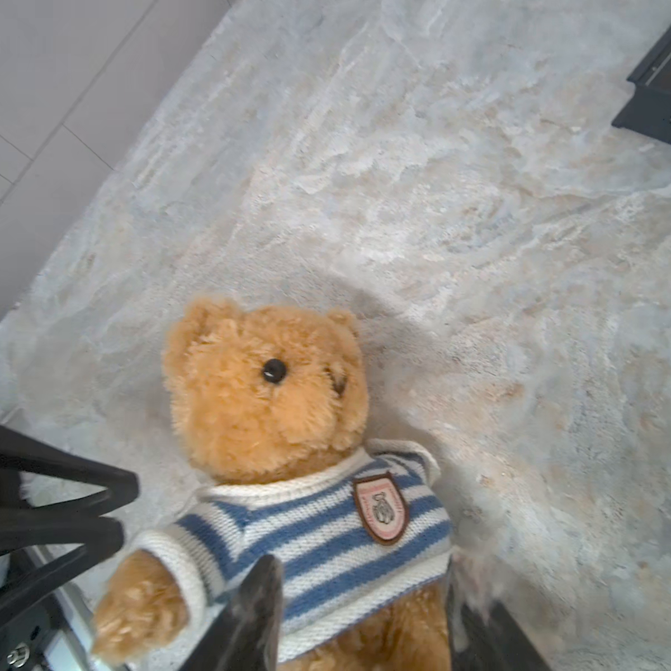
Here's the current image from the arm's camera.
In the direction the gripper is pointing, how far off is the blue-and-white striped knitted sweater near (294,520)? 2.8 in
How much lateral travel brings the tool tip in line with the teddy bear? left 0.6 in
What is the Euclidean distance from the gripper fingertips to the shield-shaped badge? 4.5 in
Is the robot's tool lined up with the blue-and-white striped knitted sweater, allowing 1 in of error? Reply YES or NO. NO
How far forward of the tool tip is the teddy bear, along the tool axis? 3.3 in
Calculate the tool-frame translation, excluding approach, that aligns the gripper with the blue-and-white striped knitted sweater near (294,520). left 1.1 in, down 2.4 in
